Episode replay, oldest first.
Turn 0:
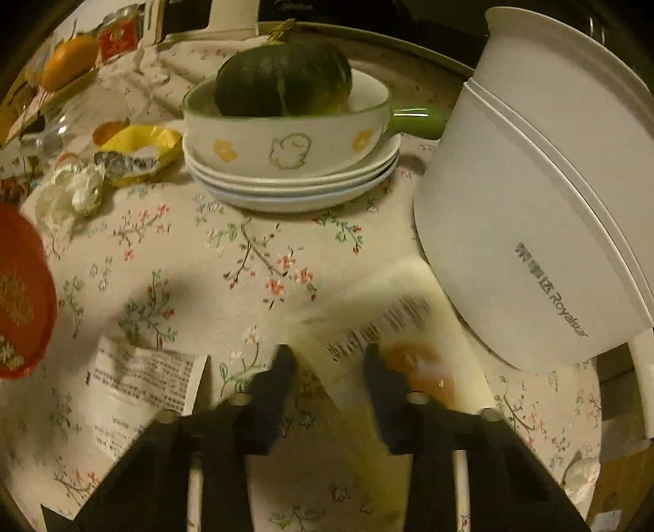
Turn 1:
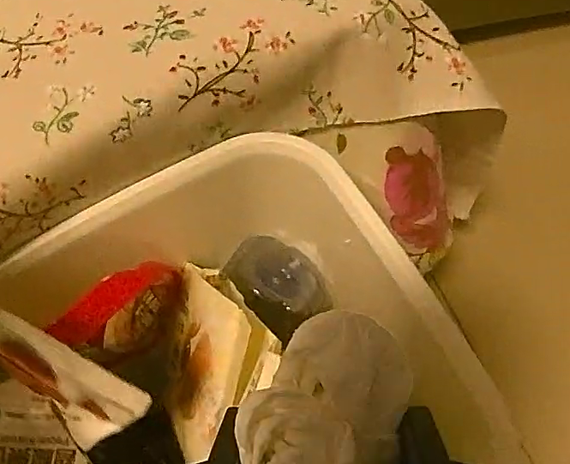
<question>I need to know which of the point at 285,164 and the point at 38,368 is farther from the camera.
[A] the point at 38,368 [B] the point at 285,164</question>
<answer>[B] the point at 285,164</answer>
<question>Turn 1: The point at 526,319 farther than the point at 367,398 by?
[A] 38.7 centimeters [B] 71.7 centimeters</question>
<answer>[A] 38.7 centimeters</answer>
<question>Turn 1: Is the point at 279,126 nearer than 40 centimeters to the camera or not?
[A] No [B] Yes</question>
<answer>[B] Yes</answer>
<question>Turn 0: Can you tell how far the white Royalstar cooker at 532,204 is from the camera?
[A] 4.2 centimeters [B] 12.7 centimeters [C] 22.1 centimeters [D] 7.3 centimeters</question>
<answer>[D] 7.3 centimeters</answer>
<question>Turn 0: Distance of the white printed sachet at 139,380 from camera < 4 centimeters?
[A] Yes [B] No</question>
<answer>[B] No</answer>
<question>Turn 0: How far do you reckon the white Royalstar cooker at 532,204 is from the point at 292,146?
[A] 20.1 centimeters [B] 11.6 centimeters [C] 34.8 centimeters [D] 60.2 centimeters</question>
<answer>[B] 11.6 centimeters</answer>
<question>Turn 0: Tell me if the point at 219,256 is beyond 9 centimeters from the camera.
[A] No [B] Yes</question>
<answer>[B] Yes</answer>
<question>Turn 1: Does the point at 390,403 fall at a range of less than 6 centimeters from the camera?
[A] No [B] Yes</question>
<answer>[A] No</answer>
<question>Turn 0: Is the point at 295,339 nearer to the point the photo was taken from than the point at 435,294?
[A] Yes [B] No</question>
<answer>[A] Yes</answer>
